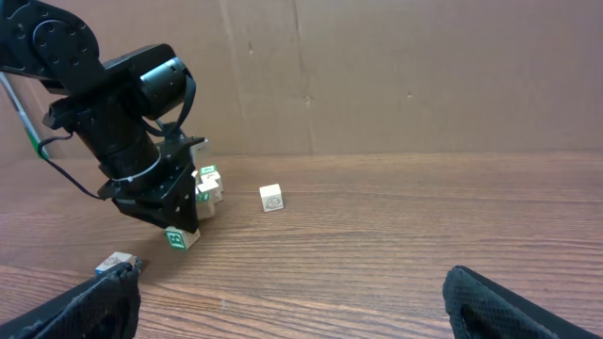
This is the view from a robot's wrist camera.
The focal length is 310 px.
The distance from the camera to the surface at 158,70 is 317 millimeters.
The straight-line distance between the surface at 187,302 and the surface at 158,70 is 250 millimeters.
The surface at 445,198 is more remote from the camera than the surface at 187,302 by 114 millimeters.
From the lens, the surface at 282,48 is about 576 millimeters away.
